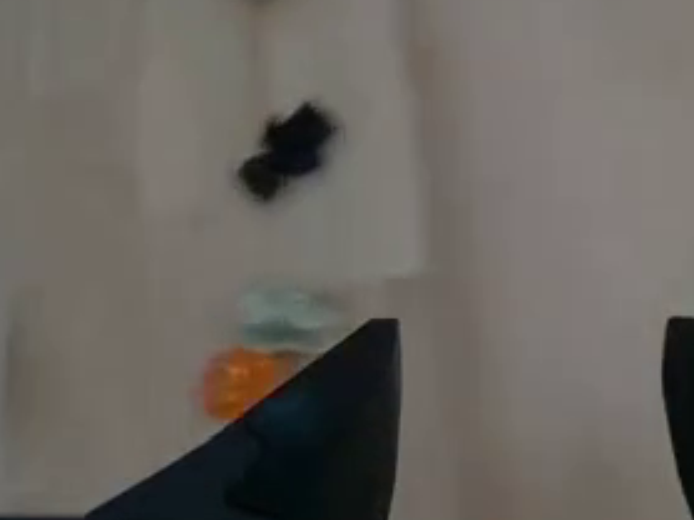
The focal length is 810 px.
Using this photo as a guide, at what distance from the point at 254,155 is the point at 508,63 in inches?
3.42

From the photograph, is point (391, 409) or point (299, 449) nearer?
point (299, 449)

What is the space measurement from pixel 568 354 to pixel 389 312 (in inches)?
2.10

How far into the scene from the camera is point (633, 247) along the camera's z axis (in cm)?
22.2

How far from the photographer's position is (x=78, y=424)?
10.29 inches

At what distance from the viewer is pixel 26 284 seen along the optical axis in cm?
28.2

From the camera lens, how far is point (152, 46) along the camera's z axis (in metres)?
0.29

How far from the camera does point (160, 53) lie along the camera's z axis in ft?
0.96

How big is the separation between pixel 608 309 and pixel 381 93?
10.0 cm

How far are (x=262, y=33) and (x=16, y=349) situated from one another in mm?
130

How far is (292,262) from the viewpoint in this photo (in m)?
0.25

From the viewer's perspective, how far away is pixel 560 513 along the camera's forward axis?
8.28 inches

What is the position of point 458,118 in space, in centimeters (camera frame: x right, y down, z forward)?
(3.5, -4.4, 25.0)

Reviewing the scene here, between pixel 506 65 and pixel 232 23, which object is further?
pixel 232 23

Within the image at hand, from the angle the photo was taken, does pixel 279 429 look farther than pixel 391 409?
No

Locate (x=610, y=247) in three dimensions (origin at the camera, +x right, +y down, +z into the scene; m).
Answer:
(0.075, -0.003, 0.224)

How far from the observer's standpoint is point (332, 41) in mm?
272

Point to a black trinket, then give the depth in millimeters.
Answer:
(289, 148), 256 millimeters
